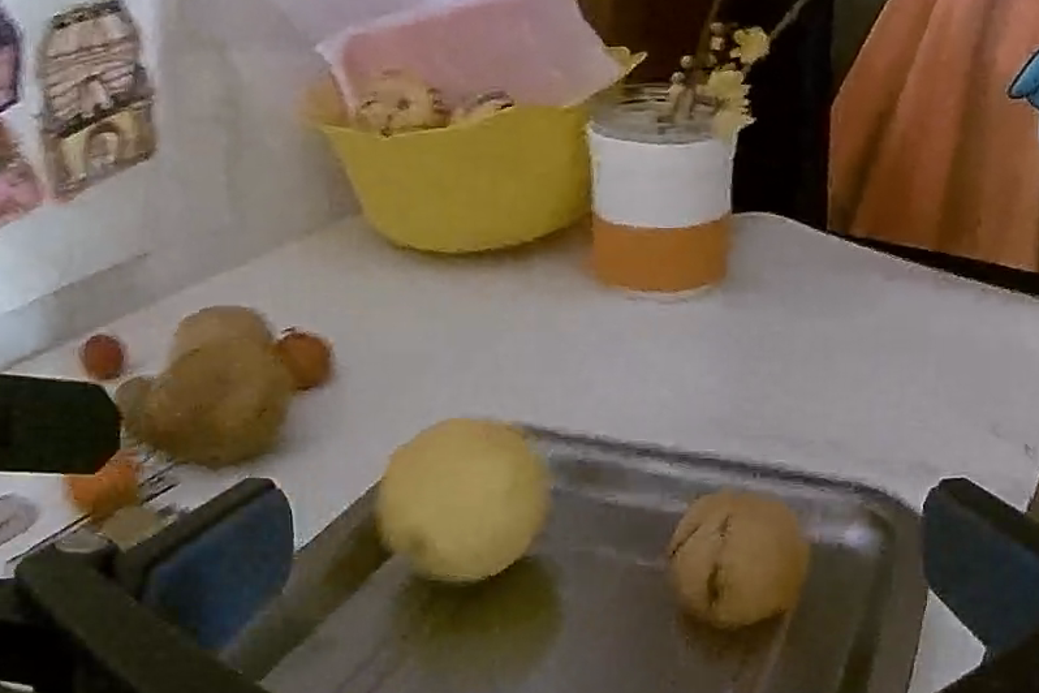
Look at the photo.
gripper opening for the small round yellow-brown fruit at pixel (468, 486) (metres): 0.058
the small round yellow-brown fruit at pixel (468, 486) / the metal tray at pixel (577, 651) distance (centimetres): 6.5
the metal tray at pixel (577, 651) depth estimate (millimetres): 290
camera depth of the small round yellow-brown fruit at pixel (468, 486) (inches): 12.2
